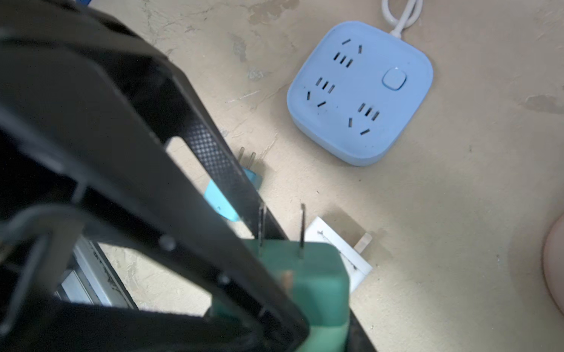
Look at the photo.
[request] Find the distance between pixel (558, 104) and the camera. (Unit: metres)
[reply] about 0.203 metres
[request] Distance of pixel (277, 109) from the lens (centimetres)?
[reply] about 25.5 centimetres
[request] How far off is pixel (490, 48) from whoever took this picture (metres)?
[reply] about 0.221 metres
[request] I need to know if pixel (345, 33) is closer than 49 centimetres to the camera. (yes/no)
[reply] yes
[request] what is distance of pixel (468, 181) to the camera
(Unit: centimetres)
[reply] about 20.6 centimetres
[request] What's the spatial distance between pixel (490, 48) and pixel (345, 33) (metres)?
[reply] about 0.123 metres
